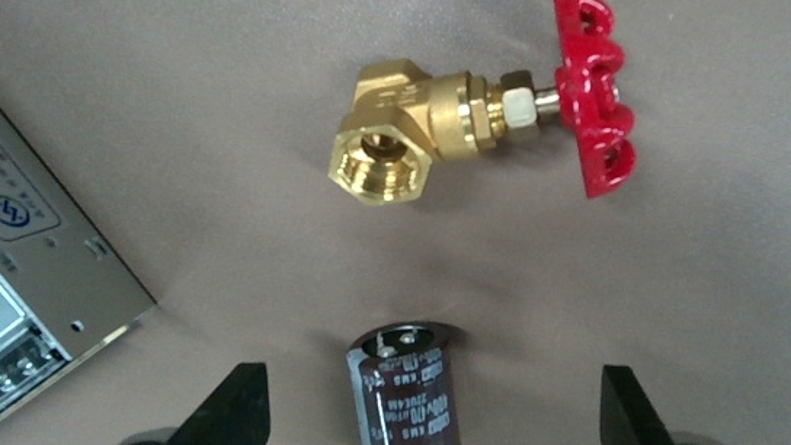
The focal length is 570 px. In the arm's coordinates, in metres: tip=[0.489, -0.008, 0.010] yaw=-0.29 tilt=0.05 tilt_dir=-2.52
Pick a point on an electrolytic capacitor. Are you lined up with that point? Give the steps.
Electrolytic capacitor: pixel (409, 413)
Where the gripper would land: (434, 396)
Offset right in the image ≈ -0.007 m
Offset up in the image ≈ -0.002 m
Image right, in the arm's axes = (cos(yaw), sin(yaw)) = (cos(-0.29), sin(-0.29)) = (0.958, -0.286)
Image up, in the arm's axes = (-sin(yaw), cos(yaw)) = (0.286, 0.958)
Move = offset right × image right + offset up × image up = -0.007 × (0.958, -0.286) + (-0.002) × (0.286, 0.958) = (-0.007, 0.000) m
Target = tip + move = (0.489, -0.008) + (-0.007, 0.000) = (0.482, -0.008) m
Distance to move = √((-0.007)² + 0.000²) = 0.007 m
Lined up (within 0.02 m)? 0.007 < 0.02, so yes
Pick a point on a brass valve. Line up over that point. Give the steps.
Brass valve: pixel (486, 115)
Where the gripper would land: (434, 396)
Offset right in the image ≈ 0.016 m
Offset up in the image ≈ 0.081 m
Image right, in the arm's axes = (cos(yaw), sin(yaw)) = (cos(-0.29), sin(-0.29)) = (0.958, -0.286)
Image up, in the arm's axes = (-sin(yaw), cos(yaw)) = (0.286, 0.958)
Move = offset right × image right + offset up × image up = 0.016 × (0.958, -0.286) + 0.081 × (0.286, 0.958) = (0.038, 0.073) m
Target = tip + move = (0.489, -0.008) + (0.038, 0.073) = (0.527, 0.065) m
Distance to move = √(0.038² + 0.073²) = 0.082 m
Lined up to begin with (within 0.02 m)? 0.082 ≥ 0.02, so no
